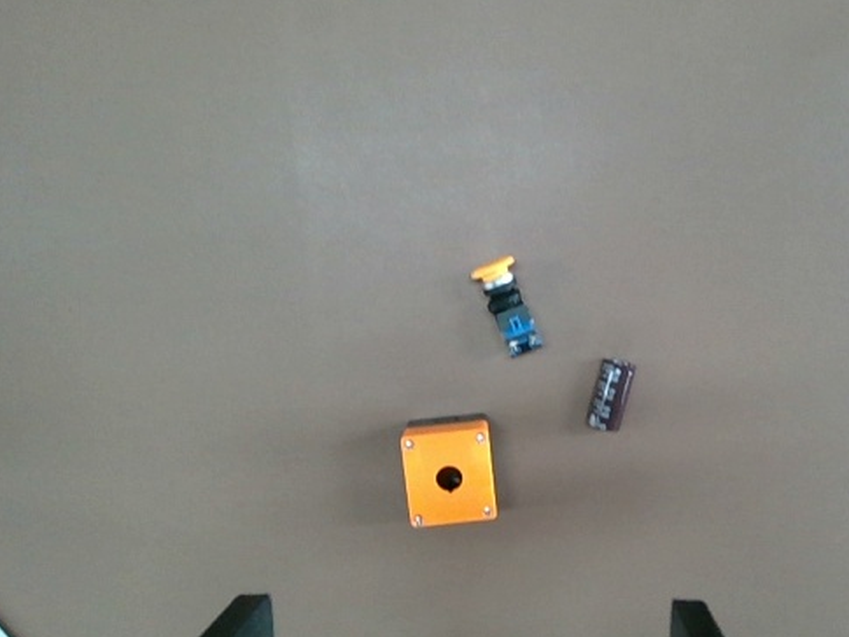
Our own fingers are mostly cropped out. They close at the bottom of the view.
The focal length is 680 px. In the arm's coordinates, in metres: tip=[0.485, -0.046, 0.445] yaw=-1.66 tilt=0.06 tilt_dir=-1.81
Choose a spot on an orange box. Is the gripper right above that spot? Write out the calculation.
Orange box: pixel (445, 450)
Spot straight below the gripper: (475, 374)
Offset right in the image ≈ -0.025 m
Offset up in the image ≈ -0.054 m
Image right, in the arm's axes = (cos(yaw), sin(yaw)) = (cos(-1.66), sin(-1.66)) = (-0.089, -0.996)
Image up, in the arm's axes = (-sin(yaw), cos(yaw)) = (0.996, -0.089)
Move = offset right * image right + offset up * image up = -0.025 * (-0.089, -0.996) + (-0.054) * (0.996, -0.089) = (-0.052, 0.030) m
Target = tip + move = (0.485, -0.046) + (-0.052, 0.030) = (0.433, -0.016) m
Distance to move = sqrt((-0.052)^2 + 0.030^2) = 0.060 m
Lined up (within 0.02 m)? 0.060 >= 0.02, so no
